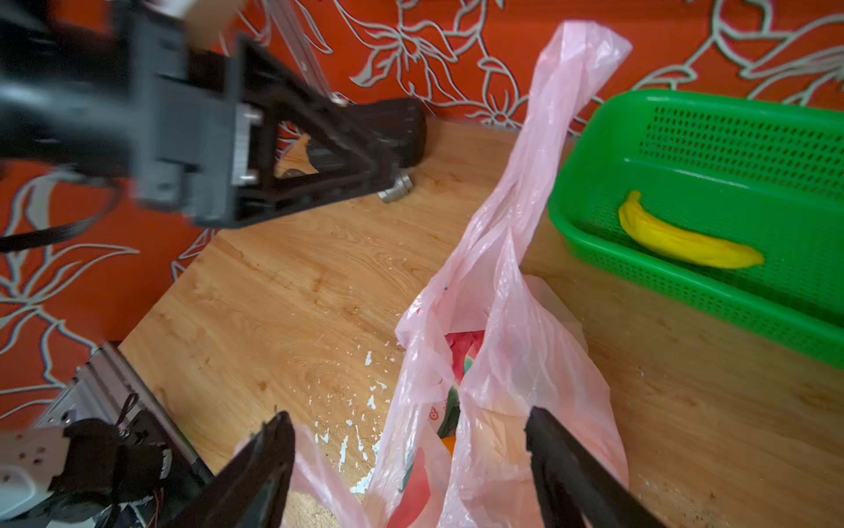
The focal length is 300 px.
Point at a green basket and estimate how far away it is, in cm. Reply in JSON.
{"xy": [734, 167], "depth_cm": 40.8}
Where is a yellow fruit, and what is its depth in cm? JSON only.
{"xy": [687, 246], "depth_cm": 36.7}
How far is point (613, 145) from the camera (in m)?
0.466
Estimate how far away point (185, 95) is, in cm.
12.2
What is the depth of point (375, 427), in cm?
39.5
